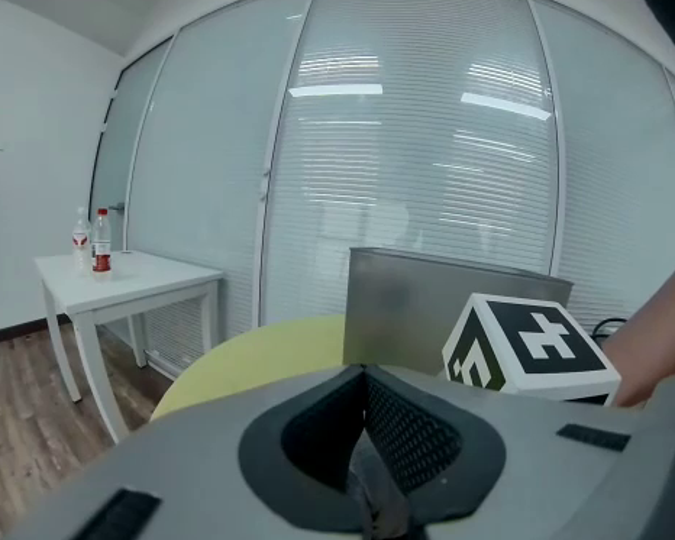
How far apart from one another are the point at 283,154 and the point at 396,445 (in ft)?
3.000

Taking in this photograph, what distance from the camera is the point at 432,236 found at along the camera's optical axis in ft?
2.237

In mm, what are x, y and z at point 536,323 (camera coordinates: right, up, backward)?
(105, -30, -89)

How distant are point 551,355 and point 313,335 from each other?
506 millimetres

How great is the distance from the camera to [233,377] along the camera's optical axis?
35.4 cm

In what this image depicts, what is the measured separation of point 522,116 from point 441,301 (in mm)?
836

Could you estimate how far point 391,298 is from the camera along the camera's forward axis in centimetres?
30.2

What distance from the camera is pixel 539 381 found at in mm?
59

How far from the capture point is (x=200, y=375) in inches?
13.22

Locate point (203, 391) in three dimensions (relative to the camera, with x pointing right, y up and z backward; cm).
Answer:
(-21.6, -19.3, -30.3)

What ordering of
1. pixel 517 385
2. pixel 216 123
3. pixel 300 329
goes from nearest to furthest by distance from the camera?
pixel 517 385 < pixel 300 329 < pixel 216 123

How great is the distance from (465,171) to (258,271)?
2.780ft

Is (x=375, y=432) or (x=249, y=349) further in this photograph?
(x=249, y=349)

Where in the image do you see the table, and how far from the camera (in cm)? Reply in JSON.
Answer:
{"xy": [261, 349], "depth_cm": 45.3}

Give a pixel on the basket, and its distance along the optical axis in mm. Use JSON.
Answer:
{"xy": [457, 298], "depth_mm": 261}

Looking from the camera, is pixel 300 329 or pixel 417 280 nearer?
pixel 417 280

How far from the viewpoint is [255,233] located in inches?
33.66

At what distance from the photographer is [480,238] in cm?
63.7

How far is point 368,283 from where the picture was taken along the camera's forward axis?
1.034 feet
